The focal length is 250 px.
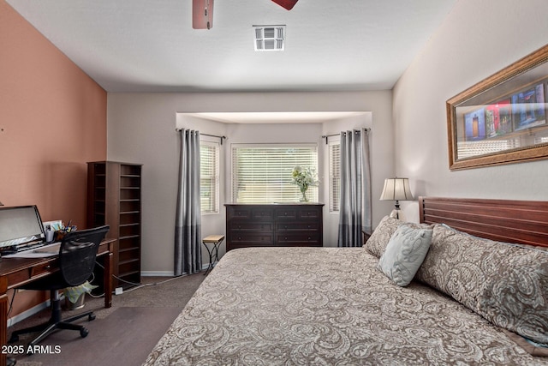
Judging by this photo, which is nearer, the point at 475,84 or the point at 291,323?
the point at 291,323

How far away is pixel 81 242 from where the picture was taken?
2.27 meters

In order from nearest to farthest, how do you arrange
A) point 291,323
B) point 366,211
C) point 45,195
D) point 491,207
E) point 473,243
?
point 291,323, point 473,243, point 491,207, point 45,195, point 366,211

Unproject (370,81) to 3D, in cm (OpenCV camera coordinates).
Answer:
(141, -147, 372)

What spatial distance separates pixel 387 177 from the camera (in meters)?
3.95

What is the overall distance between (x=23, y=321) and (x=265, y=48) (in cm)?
374

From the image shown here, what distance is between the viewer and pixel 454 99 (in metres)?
2.30

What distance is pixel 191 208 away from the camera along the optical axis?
4.02 meters

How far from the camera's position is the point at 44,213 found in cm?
284

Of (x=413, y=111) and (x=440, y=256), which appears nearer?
(x=440, y=256)

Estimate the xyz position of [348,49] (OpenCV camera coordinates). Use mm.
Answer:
(849, -1530, 2920)

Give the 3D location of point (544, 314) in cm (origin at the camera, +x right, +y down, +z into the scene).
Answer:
(112, 54, 106)

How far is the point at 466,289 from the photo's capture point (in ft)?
4.42

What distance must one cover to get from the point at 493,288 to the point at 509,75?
4.63 ft

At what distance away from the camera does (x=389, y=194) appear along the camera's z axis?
316 centimetres

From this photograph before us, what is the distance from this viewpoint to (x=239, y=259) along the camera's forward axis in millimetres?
2324

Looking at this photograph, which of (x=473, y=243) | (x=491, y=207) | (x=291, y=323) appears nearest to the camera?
(x=291, y=323)

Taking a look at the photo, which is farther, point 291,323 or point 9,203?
point 9,203

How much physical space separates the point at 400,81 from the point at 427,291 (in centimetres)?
303

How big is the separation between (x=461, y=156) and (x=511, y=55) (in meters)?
0.82

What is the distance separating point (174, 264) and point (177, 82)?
8.95 ft

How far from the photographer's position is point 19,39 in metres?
2.48

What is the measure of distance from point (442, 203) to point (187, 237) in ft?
11.2
